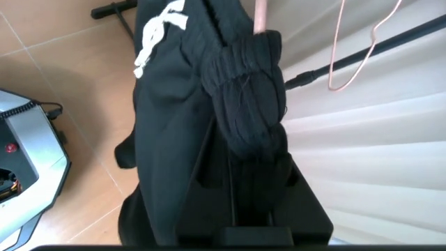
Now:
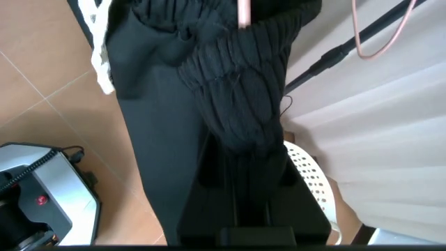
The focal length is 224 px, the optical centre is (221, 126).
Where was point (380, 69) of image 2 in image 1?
[338, 97]
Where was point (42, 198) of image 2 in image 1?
[12, 146]
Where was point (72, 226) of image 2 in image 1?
[37, 179]
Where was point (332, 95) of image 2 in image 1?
[298, 110]
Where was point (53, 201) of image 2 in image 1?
[23, 151]
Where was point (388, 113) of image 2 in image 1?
[337, 135]
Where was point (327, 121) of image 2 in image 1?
[289, 131]
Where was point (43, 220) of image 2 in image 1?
[8, 168]
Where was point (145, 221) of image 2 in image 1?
[107, 189]
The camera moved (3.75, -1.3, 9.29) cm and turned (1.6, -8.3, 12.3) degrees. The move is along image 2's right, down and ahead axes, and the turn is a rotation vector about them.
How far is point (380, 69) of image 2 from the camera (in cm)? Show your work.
Same point in image 1: (338, 97)
Lens distortion: small
With the camera's turn undone = (338, 97) rotated by (-1.6, 8.3, -12.3) degrees = (373, 71)
Shift in x = 373 - 380 = -7 px, too small to triangulate
Depth by eye ≈ 67.7 cm
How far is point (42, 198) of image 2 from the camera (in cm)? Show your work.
Same point in image 1: (12, 146)
Lens distortion: small
With the camera's turn undone = (12, 146) rotated by (-1.6, 8.3, -12.3) degrees = (73, 186)
Shift in x = 73 - 42 = 31 px
Pixels from centre = 73 - 221 = -148 px
Depth = (focal length * move right - pixels from centre * move ahead) / shift = (224 * 3.75 - (-148) * 9.29) / 31 = (840 - (-1374.92)) / 31 = 2214.92 / 31 = 71.4 cm
